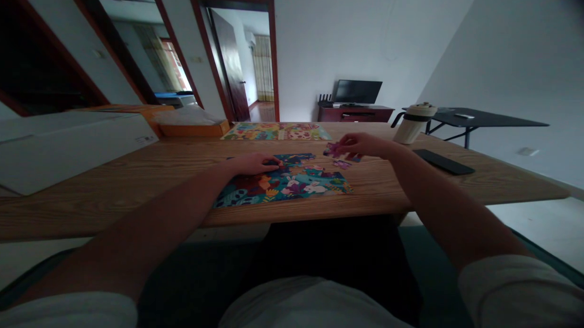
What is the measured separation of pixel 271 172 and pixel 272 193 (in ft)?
0.289

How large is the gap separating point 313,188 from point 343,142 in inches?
6.72

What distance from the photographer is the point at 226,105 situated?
2.524 m

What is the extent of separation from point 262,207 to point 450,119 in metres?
2.031

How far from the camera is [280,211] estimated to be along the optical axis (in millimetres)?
297

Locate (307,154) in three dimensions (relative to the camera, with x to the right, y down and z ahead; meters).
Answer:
(0.053, -0.042, 0.498)

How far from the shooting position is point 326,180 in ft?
1.224

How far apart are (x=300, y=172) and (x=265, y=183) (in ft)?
0.343

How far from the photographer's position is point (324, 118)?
2.440 metres

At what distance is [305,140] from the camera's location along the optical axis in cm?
62.0

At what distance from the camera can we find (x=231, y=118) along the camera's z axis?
277.1cm

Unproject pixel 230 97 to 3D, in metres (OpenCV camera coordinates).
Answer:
(-1.046, -1.490, 2.545)

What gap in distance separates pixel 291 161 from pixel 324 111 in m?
2.362

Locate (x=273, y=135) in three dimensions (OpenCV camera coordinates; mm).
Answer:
(-81, -169, 665)

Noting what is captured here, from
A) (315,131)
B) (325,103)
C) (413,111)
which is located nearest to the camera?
(413,111)

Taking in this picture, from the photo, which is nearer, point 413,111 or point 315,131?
point 413,111

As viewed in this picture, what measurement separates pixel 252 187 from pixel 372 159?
0.397m

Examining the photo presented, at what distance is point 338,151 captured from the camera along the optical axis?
1.241ft

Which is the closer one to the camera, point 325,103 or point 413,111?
point 413,111

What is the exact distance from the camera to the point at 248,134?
26.49 inches

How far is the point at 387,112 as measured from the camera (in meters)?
2.533

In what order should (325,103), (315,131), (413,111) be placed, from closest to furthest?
1. (413,111)
2. (315,131)
3. (325,103)
